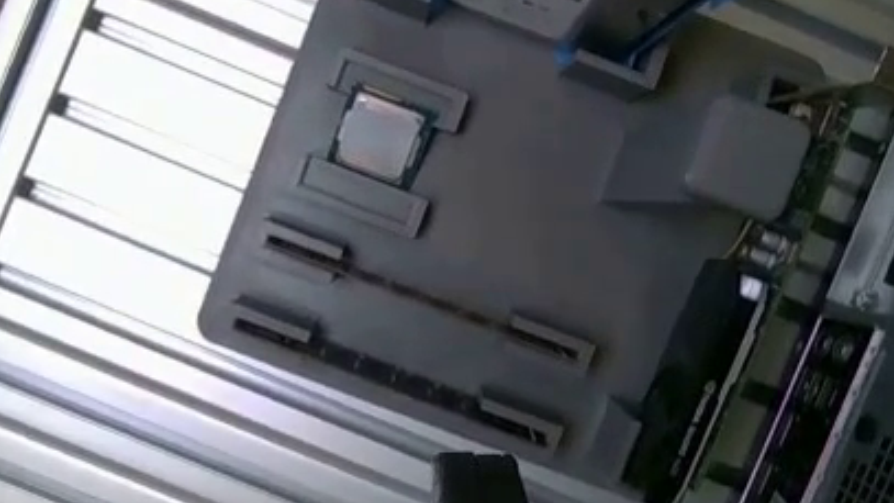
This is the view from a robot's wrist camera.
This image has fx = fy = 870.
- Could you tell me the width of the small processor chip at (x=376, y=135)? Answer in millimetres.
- I'd say 35 mm.
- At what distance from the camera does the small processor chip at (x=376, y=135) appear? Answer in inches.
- I'd estimate 14 in.
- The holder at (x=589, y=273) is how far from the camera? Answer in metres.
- Approximately 0.37 m.
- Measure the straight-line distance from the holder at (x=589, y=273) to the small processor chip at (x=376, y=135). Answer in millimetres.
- That's roughly 108 mm.
